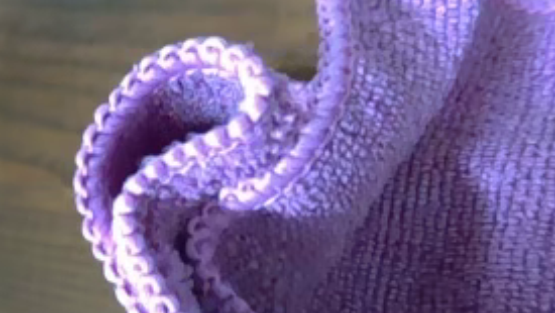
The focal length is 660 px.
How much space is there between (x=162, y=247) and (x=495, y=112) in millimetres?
81

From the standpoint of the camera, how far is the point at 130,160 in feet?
0.350

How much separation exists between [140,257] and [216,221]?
0.016 m

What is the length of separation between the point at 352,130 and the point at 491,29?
0.046m

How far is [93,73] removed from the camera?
8.87 inches

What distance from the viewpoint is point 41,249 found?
21.4 centimetres

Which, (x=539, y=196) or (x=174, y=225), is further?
(x=539, y=196)

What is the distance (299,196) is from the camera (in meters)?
0.108

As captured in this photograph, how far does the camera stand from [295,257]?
0.371 feet

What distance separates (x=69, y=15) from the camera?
238 millimetres

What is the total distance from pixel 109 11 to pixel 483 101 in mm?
142

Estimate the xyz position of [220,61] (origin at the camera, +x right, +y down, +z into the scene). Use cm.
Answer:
(-1.0, -1.6, 11.0)

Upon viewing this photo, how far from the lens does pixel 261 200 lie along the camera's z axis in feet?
0.346

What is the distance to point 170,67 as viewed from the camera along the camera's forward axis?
0.358 feet

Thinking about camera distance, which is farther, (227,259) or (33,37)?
(33,37)

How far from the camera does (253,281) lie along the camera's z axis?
110 mm

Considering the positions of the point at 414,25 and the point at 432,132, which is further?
the point at 432,132

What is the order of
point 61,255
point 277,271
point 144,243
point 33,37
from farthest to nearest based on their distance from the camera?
point 33,37, point 61,255, point 277,271, point 144,243

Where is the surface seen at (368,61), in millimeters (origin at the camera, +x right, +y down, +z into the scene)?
(15, -16, 111)

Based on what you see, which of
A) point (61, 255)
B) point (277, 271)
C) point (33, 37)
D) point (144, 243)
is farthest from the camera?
point (33, 37)

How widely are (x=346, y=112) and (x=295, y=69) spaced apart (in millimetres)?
86

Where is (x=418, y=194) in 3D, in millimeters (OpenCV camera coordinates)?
(30, 8, 144)
